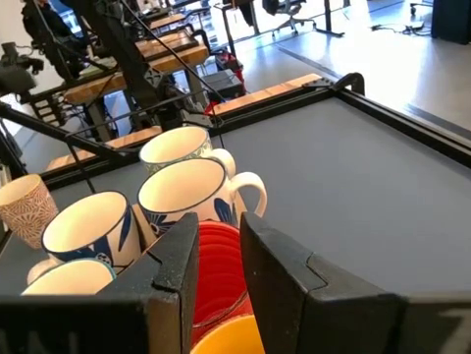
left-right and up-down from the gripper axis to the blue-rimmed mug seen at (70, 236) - left: 13cm; down: 10cm
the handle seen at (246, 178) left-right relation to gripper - right
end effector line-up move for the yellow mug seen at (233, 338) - right: 1cm; down: 9cm
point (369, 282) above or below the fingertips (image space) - below
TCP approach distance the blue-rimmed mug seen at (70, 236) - 16cm
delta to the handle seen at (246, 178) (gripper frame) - right: 3cm; down: 5cm; forward: 18cm
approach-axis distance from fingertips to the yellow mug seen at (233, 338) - 4cm
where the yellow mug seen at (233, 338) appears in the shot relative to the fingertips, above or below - below
